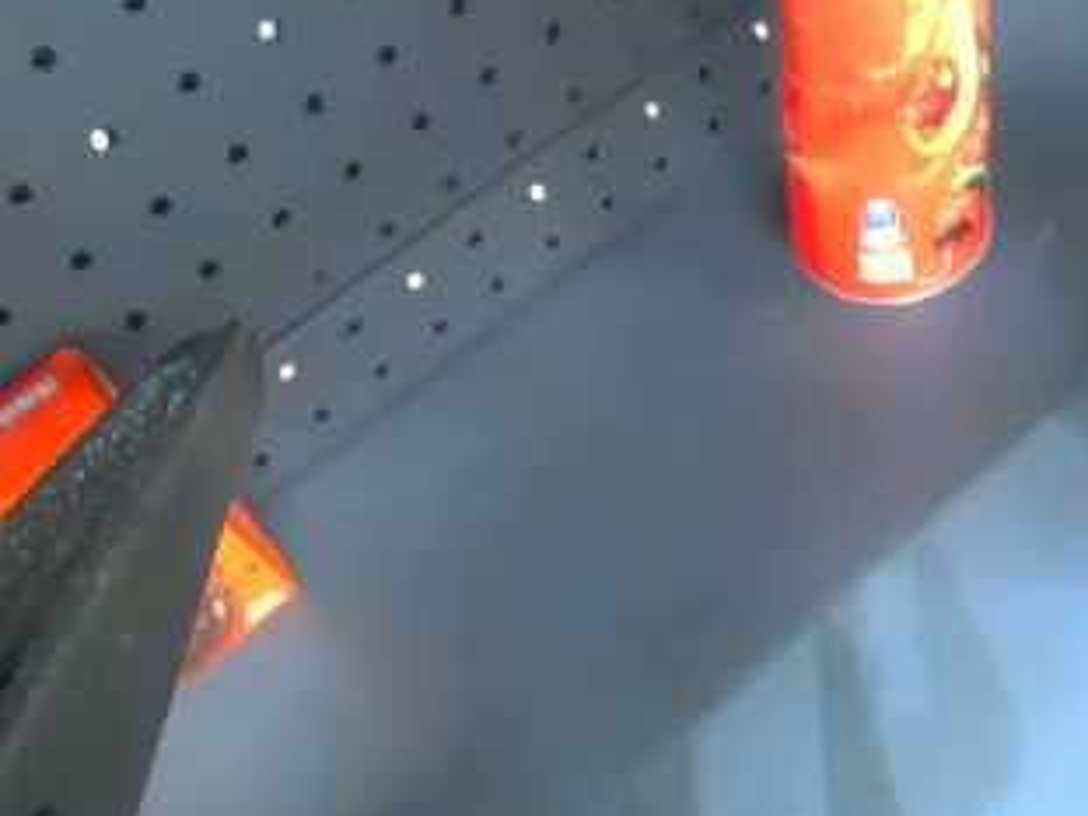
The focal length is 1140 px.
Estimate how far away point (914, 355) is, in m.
0.356
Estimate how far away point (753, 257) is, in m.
0.390
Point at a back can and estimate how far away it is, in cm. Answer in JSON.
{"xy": [876, 36], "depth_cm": 28.1}
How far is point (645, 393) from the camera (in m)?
0.369
